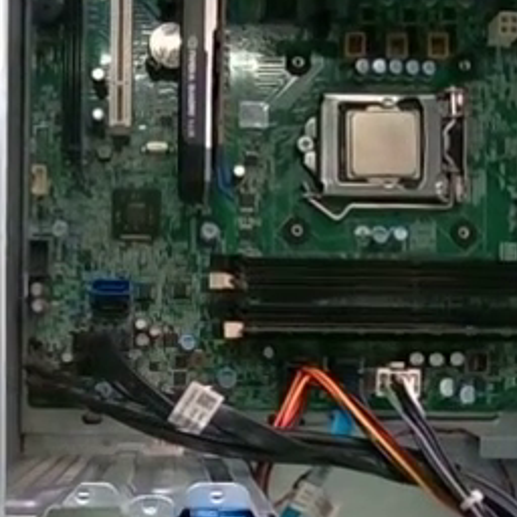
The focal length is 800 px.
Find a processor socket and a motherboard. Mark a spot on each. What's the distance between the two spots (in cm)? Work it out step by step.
Processor socket: at (382, 150), depth ≈ 35.1 cm
Motherboard: at (305, 79), depth ≈ 35.5 cm
Offset in the image plane ≈ 4.6 cm
Depth offset = 35.5 - 35.1 = 0.4 cm
Total distance = √(offset in the image plane² + depth offset²) = √(4.6² + 0.4²) = 4.6 cm
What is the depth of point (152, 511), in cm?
21.4
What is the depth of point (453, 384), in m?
0.36
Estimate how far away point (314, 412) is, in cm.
33.2
